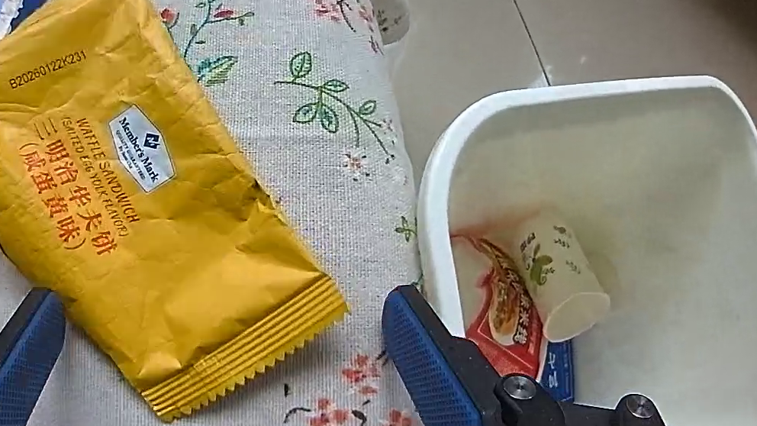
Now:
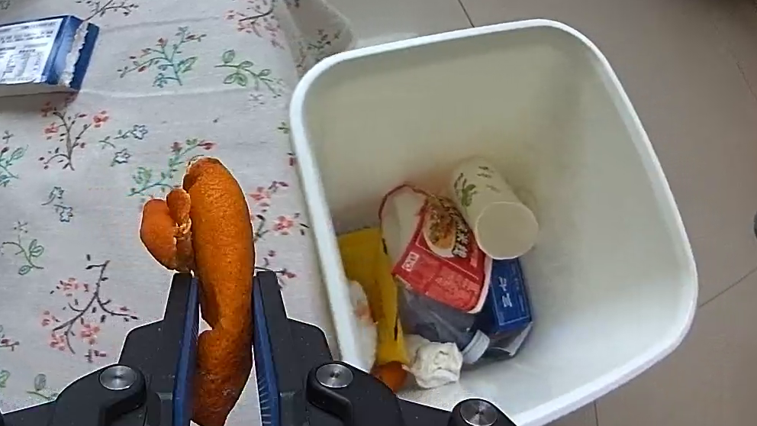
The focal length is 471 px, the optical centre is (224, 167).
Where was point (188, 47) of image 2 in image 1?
[219, 34]
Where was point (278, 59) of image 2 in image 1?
[383, 80]
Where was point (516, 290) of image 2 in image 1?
[563, 367]
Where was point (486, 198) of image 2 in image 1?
[572, 275]
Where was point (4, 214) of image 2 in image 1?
out of view
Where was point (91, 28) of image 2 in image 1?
out of view
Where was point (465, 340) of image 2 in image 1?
out of view
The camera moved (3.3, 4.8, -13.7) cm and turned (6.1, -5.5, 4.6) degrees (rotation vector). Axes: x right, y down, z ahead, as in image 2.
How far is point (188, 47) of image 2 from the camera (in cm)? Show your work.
Same point in image 1: (219, 34)
Lens distortion: small
Corrected for the turn = (219, 34) rotated by (-6.1, 5.5, -4.6) degrees = (255, 85)
Disparity in x = 255 − 188 = 67 px
Pixels from centre = 255 − 224 = 31 px
Depth = (focal length × move right − pixels from centre × move ahead) / disparity = (471 × 3.3 − 31 × (-13.7)) / 67 = (1554.3 − (-424.7)) / 67 = 1979 / 67 = 29.5 cm
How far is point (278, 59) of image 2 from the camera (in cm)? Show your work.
Same point in image 1: (383, 80)
Lens distortion: too large to triangulate
Depth by eye ≈ 28.6 cm
